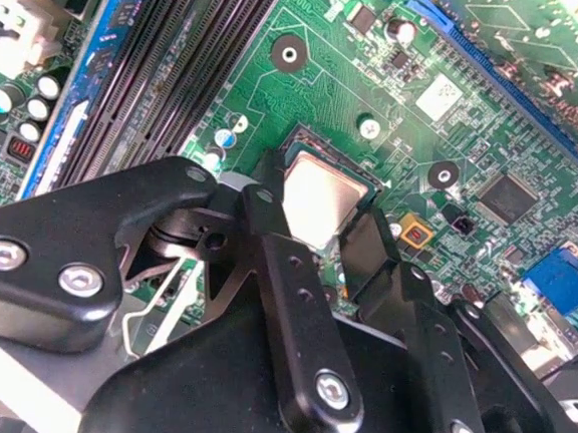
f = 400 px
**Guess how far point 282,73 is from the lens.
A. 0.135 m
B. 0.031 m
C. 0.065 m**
A

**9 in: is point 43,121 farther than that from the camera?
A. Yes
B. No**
B

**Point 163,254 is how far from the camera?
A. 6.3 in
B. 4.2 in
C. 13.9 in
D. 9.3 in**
B

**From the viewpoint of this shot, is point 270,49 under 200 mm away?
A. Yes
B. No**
A

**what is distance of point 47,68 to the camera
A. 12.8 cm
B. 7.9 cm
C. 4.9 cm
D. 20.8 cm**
A

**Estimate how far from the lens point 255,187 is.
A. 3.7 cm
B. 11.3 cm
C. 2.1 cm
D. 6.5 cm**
B

